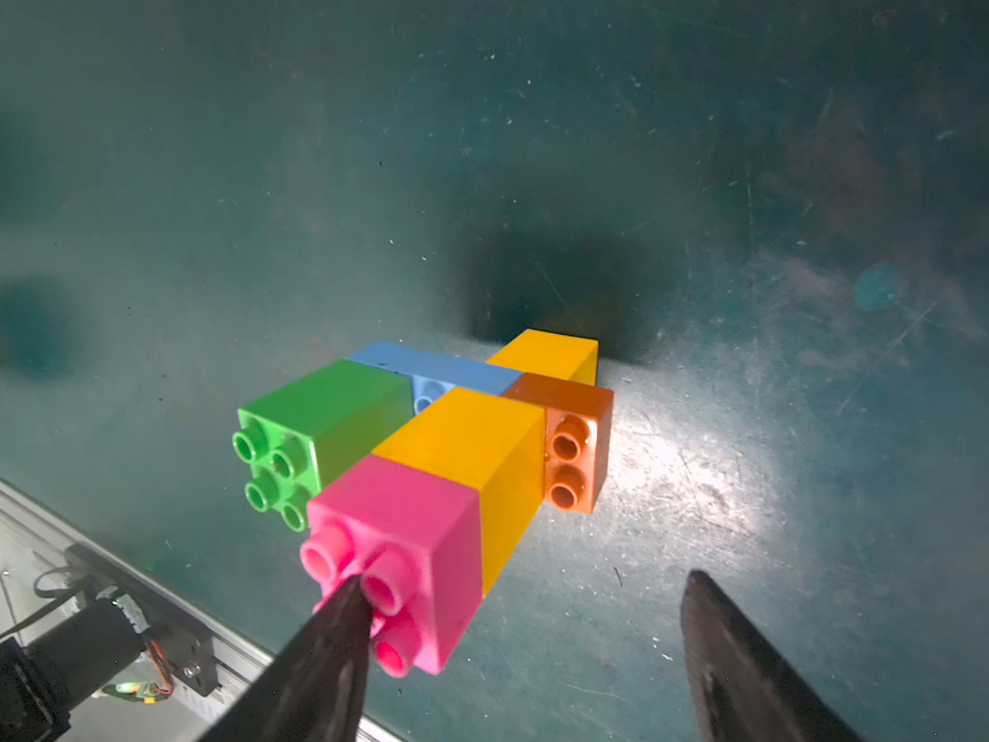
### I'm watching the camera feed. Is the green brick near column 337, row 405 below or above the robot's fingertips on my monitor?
Above

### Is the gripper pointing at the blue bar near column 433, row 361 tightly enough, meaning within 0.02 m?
No

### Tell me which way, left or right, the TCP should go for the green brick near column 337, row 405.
left

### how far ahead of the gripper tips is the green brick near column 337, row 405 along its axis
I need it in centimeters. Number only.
4.4

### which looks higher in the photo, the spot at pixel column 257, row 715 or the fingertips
The fingertips

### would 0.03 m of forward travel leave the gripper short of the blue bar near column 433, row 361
Yes

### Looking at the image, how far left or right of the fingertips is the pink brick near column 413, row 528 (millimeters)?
left: 19

